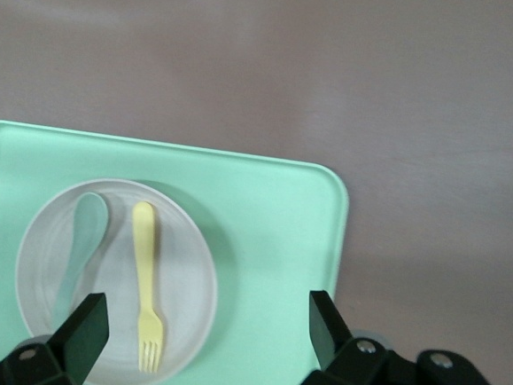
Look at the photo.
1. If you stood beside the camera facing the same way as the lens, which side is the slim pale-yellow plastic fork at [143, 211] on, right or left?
Left
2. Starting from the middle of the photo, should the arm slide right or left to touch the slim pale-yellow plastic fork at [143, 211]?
Left
